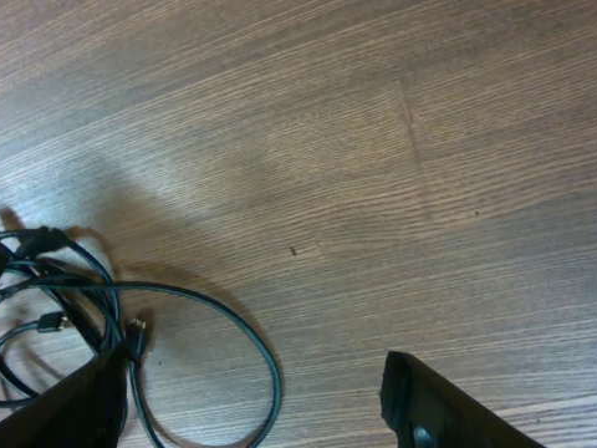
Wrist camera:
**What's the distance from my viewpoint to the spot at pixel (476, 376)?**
0.267 metres

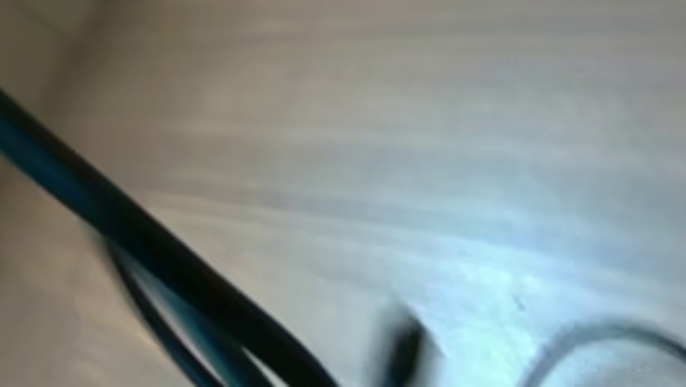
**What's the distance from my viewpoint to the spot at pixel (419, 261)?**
0.502 metres

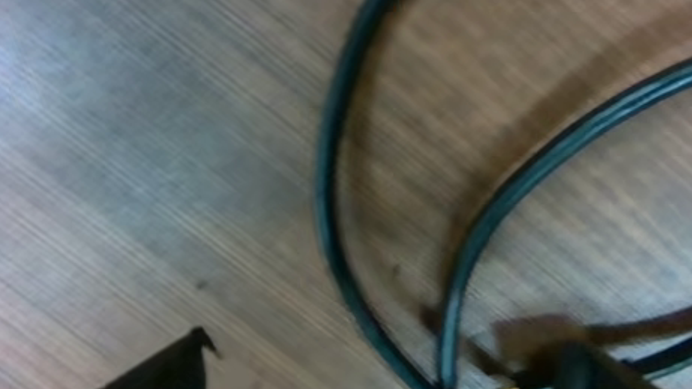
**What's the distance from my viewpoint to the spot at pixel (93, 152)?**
0.139 metres

